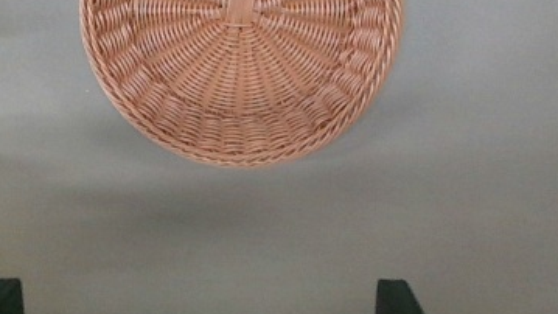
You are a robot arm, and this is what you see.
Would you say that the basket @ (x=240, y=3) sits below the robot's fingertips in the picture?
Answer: No.
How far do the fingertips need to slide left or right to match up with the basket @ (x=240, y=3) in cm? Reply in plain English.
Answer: Looks like 0.5 cm right.
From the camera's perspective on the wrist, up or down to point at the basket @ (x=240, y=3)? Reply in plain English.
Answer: Looks like up.
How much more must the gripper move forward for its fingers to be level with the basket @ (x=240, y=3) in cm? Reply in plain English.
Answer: I'd say 44.0 cm.
